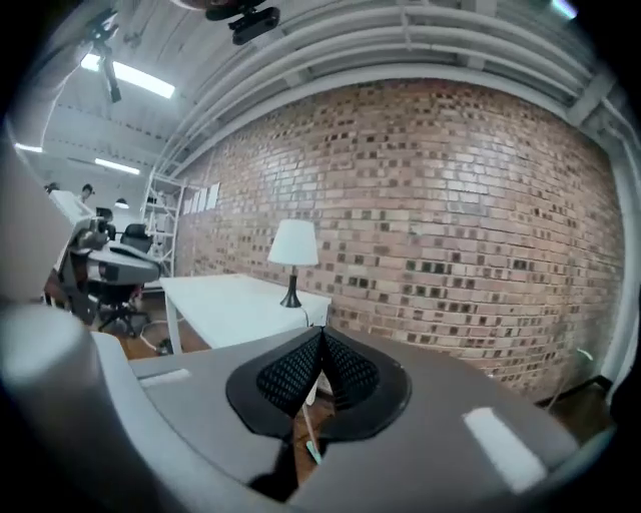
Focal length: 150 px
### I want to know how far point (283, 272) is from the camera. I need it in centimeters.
Roughly 97.5 centimeters.

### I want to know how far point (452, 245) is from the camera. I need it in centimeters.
Roughly 59.8 centimeters.

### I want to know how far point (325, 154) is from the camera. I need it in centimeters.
Roughly 89.4 centimeters.

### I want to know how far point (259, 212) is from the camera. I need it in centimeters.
Roughly 109.7 centimeters.

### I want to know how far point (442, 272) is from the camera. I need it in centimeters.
Roughly 61.4 centimeters.

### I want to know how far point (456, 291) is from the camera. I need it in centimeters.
Roughly 57.8 centimeters.

